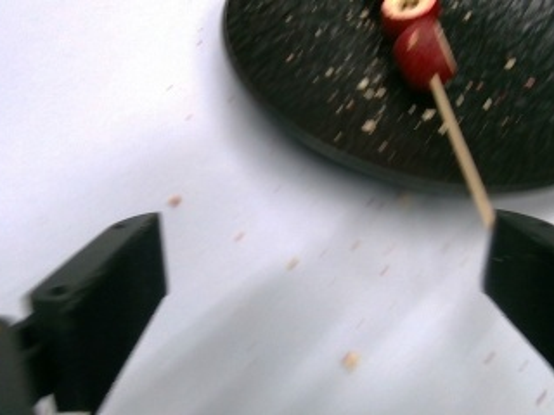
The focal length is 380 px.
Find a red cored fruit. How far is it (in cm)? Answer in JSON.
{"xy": [421, 49], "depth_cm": 17.6}
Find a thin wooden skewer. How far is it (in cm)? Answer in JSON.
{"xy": [478, 191], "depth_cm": 14.2}
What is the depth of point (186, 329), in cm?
13.3
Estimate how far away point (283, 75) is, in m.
0.178
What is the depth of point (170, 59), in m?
0.203
